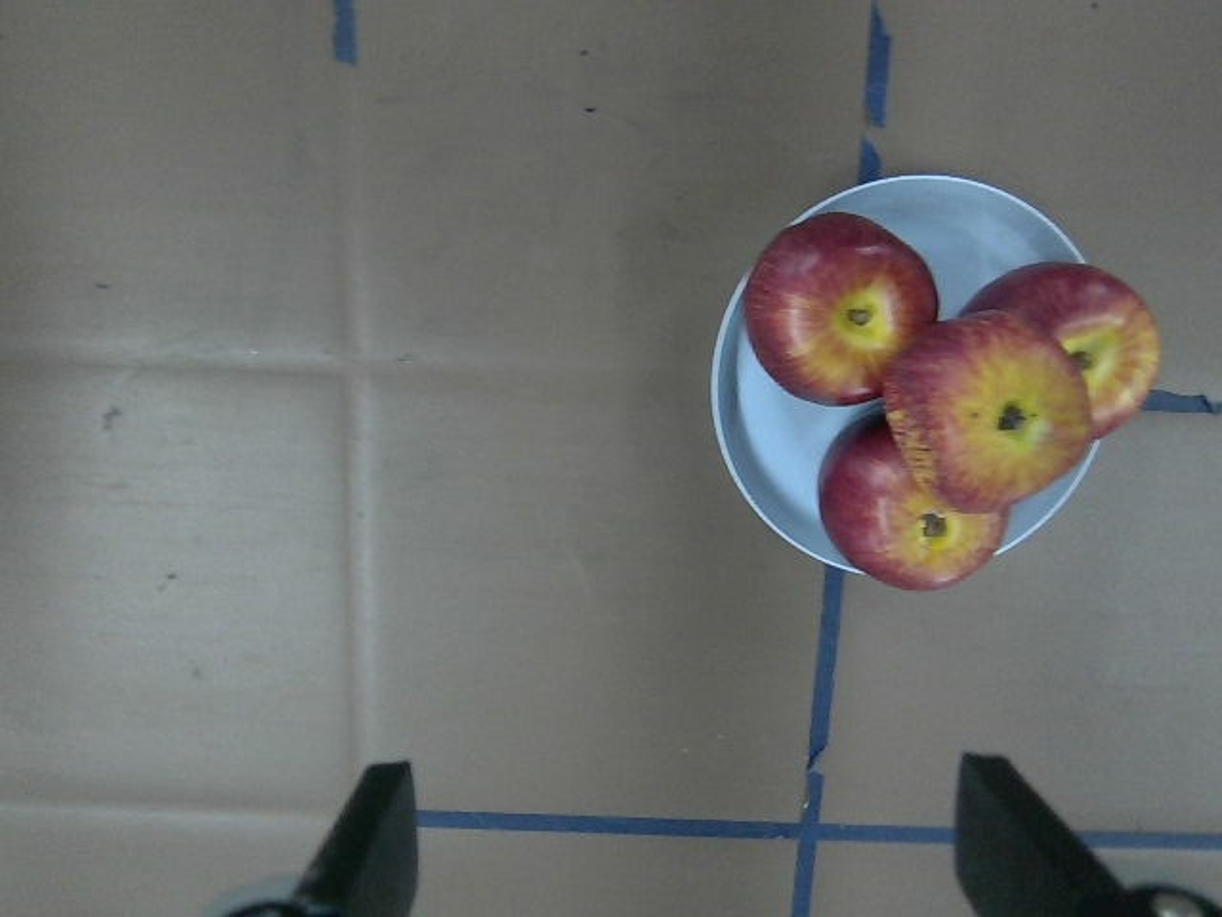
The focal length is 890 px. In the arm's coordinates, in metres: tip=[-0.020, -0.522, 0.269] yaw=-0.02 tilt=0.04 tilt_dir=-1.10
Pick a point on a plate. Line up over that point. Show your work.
Plate: pixel (969, 228)
Spot straight below the gripper: (634, 503)
Offset right in the picture ≈ 0.155 m
Offset up in the picture ≈ 0.125 m
Picture right, in the arm's axes = (cos(yaw), sin(yaw)) = (cos(-0.02), sin(-0.02)) = (1.000, -0.020)
Picture up, in the arm's axes = (-sin(yaw), cos(yaw)) = (0.020, 1.000)
Move = offset right · picture right + offset up · picture up = 0.155 · (1.000, -0.020) + 0.125 · (0.020, 1.000) = (0.158, 0.122) m
Target = tip + move = (-0.020, -0.522) + (0.158, 0.122) = (0.138, -0.400) m
Distance to move = √(0.158² + 0.122²) = 0.200 m
Lined up before moving (within 0.02 m)? 0.200 ≥ 0.02, so no
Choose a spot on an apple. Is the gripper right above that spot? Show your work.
Apple: pixel (837, 297)
Spot straight below the gripper: (634, 503)
Offset right in the picture ≈ 0.078 m
Offset up in the picture ≈ 0.093 m
Picture right, in the arm's axes = (cos(yaw), sin(yaw)) = (cos(-0.02), sin(-0.02)) = (1.000, -0.020)
Picture up, in the arm's axes = (-sin(yaw), cos(yaw)) = (0.020, 1.000)
Move = offset right · picture right + offset up · picture up = 0.078 · (1.000, -0.020) + 0.093 · (0.020, 1.000) = (0.080, 0.091) m
Target = tip + move = (-0.020, -0.522) + (0.080, 0.091) = (0.060, -0.431) m
Distance to move = √(0.080² + 0.091²) = 0.121 m
Lined up (within 0.02 m)? 0.121 ≥ 0.02, so no
